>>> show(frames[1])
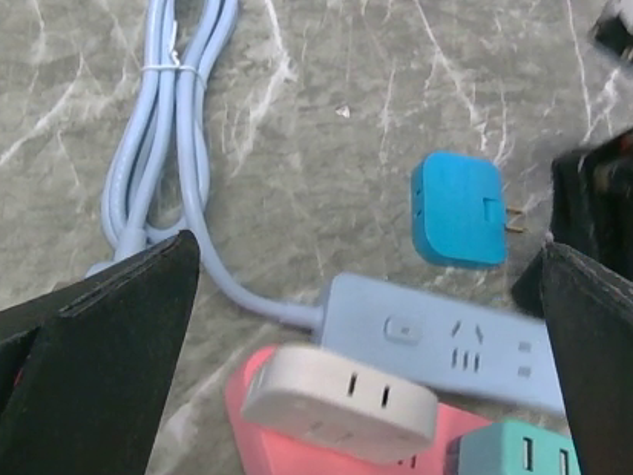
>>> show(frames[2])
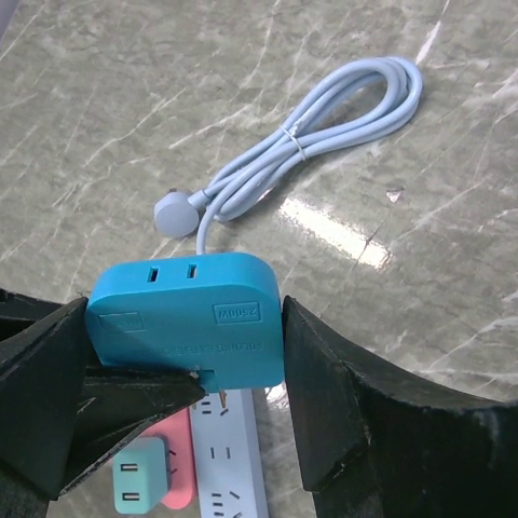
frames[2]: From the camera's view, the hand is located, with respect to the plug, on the right.
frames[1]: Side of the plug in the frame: right.
